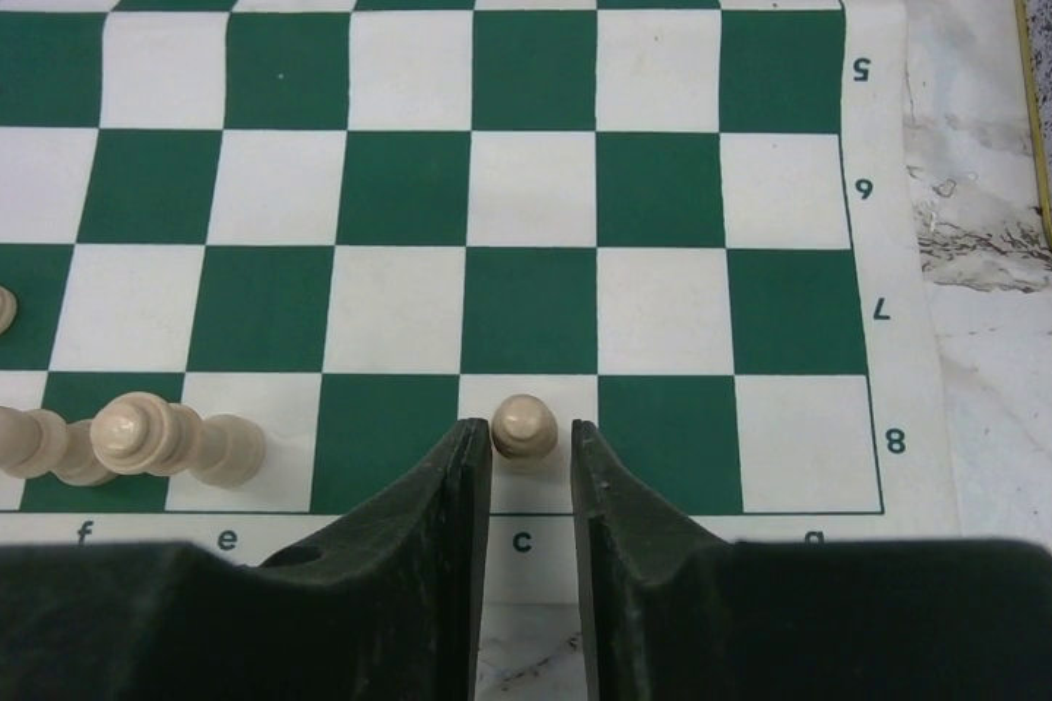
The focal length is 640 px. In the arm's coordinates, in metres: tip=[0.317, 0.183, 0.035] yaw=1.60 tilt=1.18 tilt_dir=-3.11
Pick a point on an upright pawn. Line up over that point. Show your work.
Upright pawn: pixel (523, 424)
Going straight down, the gripper lands at: (529, 435)
Offset right in the image: about -0.002 m
Offset up in the image: about 0.003 m
Image right, in the arm's axes = (cos(yaw), sin(yaw)) = (cos(1.60), sin(1.60)) = (-0.029, 1.000)
Image up, in the arm's axes = (-sin(yaw), cos(yaw)) = (-1.000, -0.029)
Move = offset right * image right + offset up * image up = -0.002 * (-0.029, 1.000) + 0.003 * (-1.000, -0.029) = (-0.003, -0.002) m
New position = tip + move = (0.317, 0.183) + (-0.003, -0.002) = (0.314, 0.181) m
Length of the move = sqrt((-0.003)^2 + (-0.002)^2) = 0.004 m
Lined up before the move (within 0.02 m)? 0.004 < 0.02, so yes
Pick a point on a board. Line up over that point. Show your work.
Board: pixel (395, 190)
Going straight down, the gripper lands at: (529, 435)
Offset right in the image: about -0.040 m
Offset up in the image: about 0.074 m
Image right, in the arm's axes = (cos(yaw), sin(yaw)) = (cos(1.60), sin(1.60)) = (-0.029, 1.000)
Image up, in the arm's axes = (-sin(yaw), cos(yaw)) = (-1.000, -0.029)
Move = offset right * image right + offset up * image up = -0.040 * (-0.029, 1.000) + 0.074 * (-1.000, -0.029) = (-0.073, -0.042) m
New position = tip + move = (0.317, 0.183) + (-0.073, -0.042) = (0.244, 0.141) m
Length of the move = sqrt((-0.073)^2 + (-0.042)^2) = 0.084 m
Lined up before the move (within 0.02 m)? 0.084 >= 0.02, so no
